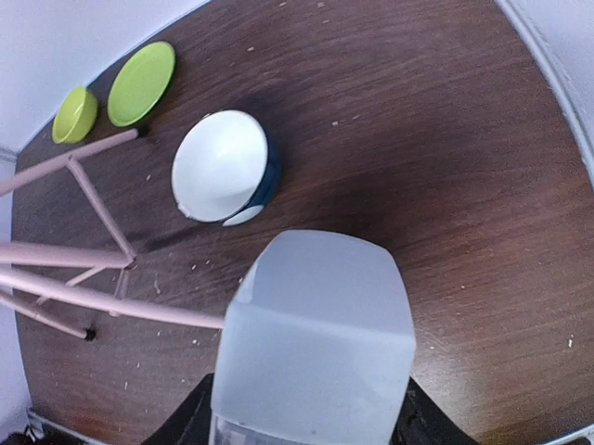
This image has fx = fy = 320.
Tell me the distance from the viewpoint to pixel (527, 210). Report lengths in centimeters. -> 24.7
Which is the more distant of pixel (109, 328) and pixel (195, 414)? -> pixel (109, 328)
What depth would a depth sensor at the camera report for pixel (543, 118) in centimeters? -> 24.9
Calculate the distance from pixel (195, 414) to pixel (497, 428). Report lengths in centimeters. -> 31.3
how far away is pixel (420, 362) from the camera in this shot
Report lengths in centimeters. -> 26.2
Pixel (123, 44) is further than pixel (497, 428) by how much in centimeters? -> 26.3
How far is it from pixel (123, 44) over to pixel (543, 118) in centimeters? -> 69.0
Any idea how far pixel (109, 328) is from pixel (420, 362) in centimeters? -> 42.9
